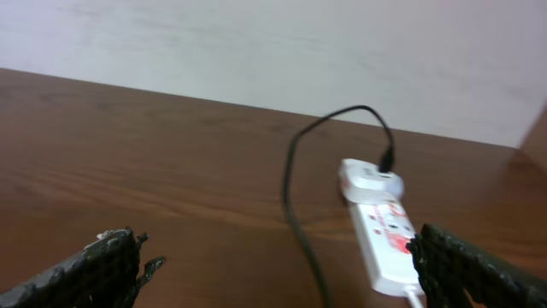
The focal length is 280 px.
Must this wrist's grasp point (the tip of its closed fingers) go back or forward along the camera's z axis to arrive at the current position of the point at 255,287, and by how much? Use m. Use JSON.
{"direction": "forward", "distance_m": 0.165}

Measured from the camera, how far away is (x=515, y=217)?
410mm

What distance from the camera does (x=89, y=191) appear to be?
0.335 m

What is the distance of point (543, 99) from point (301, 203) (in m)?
0.599

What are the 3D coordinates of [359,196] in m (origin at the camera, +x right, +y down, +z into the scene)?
(0.108, 0.053, 0.338)

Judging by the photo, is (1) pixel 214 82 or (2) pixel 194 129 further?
(1) pixel 214 82

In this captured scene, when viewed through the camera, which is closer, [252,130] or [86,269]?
[86,269]

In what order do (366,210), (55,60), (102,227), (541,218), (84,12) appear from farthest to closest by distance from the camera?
(55,60) > (84,12) > (541,218) > (366,210) > (102,227)

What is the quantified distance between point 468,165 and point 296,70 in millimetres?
383

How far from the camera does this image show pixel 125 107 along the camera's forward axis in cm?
53.3

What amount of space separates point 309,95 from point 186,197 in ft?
1.198

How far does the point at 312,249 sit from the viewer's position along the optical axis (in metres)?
0.306

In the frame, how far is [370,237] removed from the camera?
0.303m

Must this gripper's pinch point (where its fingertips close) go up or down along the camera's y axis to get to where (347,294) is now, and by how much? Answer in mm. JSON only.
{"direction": "down", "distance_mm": 102}

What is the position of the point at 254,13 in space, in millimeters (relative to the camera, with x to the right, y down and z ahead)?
(-32, -264, 524)

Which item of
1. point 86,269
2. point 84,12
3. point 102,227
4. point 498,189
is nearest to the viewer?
point 86,269

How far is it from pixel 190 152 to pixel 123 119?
0.161 meters

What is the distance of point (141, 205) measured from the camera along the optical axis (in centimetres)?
32.7

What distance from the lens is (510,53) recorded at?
53.7 centimetres

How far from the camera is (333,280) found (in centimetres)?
27.7

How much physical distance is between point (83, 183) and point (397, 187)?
391mm

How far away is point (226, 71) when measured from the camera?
0.583 meters

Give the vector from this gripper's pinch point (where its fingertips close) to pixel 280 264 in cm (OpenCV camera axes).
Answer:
(1.0, 8.0, 18.9)

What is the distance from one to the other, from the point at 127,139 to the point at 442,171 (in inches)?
21.30

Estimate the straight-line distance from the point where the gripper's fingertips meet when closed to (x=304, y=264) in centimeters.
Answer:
21.3

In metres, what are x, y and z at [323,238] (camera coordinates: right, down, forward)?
(0.061, 0.100, 0.322)

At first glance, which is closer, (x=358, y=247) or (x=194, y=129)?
(x=358, y=247)
